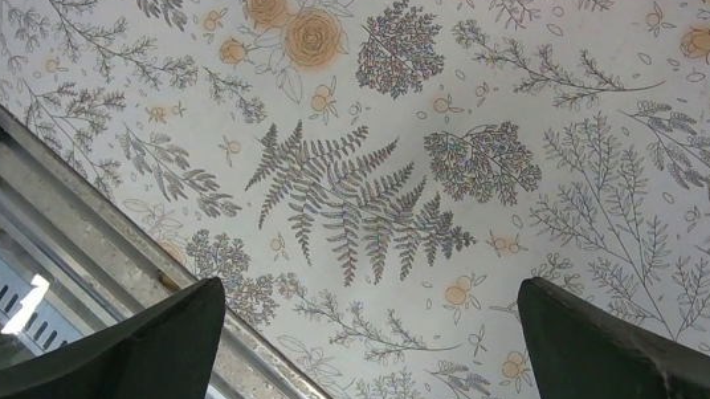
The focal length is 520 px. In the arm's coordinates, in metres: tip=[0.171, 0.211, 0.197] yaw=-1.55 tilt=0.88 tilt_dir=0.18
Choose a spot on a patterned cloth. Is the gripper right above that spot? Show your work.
Patterned cloth: at (379, 110)
Going straight down, the gripper lands at: (431, 245)
Offset right in the picture ≈ -0.034 m
Offset up in the picture ≈ 0.089 m
Picture right, in the arm's axes = (cos(yaw), sin(yaw)) = (cos(-1.55), sin(-1.55)) = (0.021, -1.000)
Picture up, in the arm's axes = (-sin(yaw), cos(yaw)) = (1.000, 0.021)
Move = offset right × picture right + offset up × picture up = -0.034 × (0.021, -1.000) + 0.089 × (1.000, 0.021) = (0.088, 0.036) m
Target = tip + move = (0.171, 0.211) + (0.088, 0.036) = (0.259, 0.247) m
Length of the move = √(0.088² + 0.036²) = 0.095 m
Lined up (within 0.02 m)? 0.095 ≥ 0.02, so no
